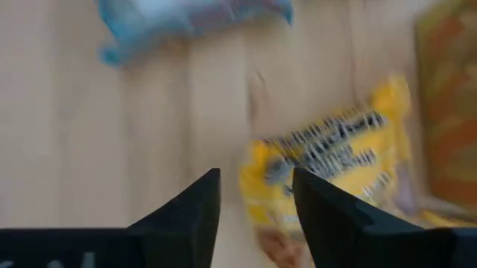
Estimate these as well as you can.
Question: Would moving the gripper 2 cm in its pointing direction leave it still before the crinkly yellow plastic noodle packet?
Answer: yes

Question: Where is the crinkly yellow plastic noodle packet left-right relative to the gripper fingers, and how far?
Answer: 5.9 cm to the right, approximately.

